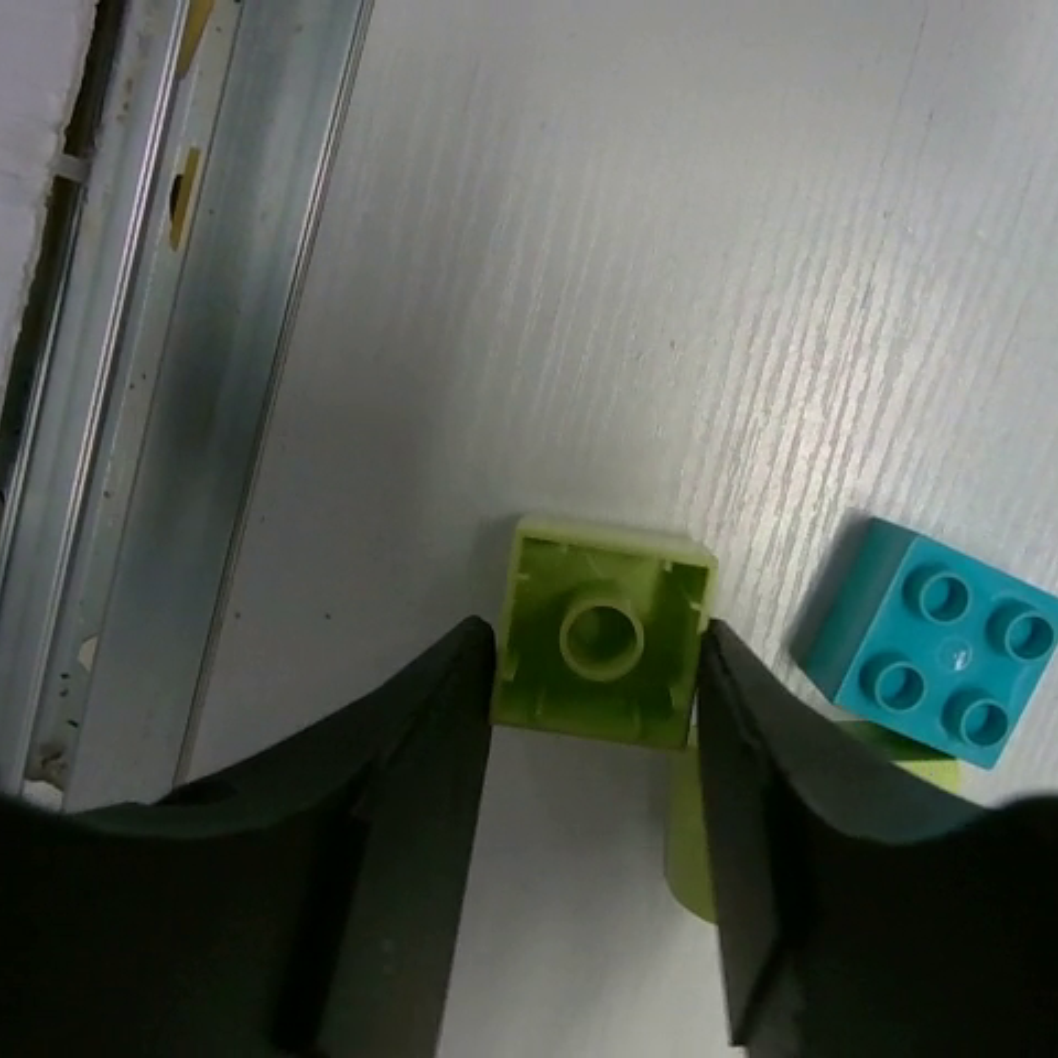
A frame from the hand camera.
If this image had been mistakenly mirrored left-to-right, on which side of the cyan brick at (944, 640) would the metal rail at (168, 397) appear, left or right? Right
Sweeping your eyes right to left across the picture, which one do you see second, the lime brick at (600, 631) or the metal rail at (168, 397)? The metal rail
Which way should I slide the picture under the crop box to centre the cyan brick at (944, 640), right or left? Left
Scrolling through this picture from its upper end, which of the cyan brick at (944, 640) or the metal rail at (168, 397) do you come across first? The metal rail
